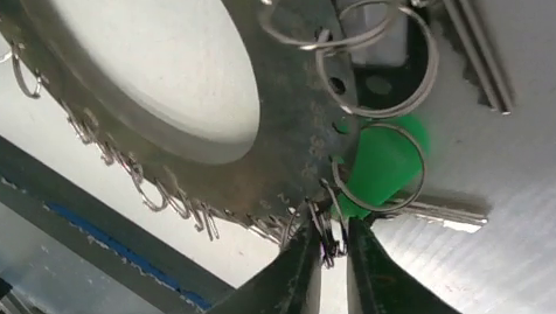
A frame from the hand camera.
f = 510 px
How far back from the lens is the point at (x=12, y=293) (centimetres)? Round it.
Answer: 76
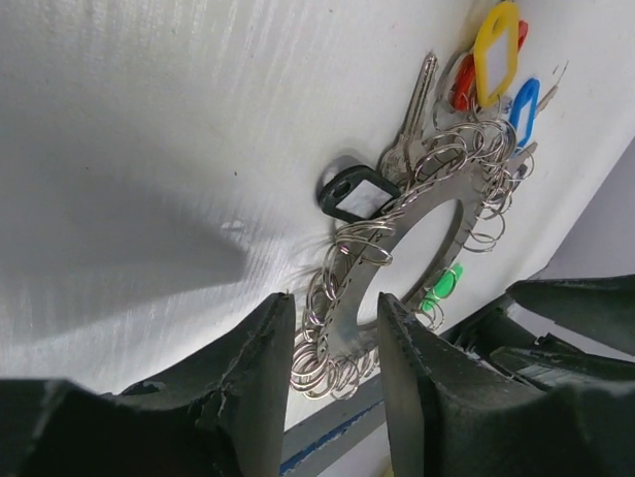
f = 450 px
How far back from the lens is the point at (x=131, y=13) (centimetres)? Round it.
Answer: 9
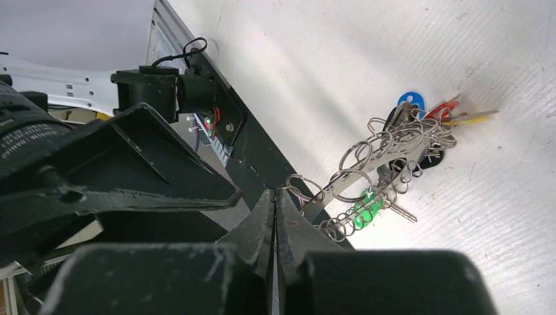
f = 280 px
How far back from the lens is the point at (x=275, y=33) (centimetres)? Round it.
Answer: 36
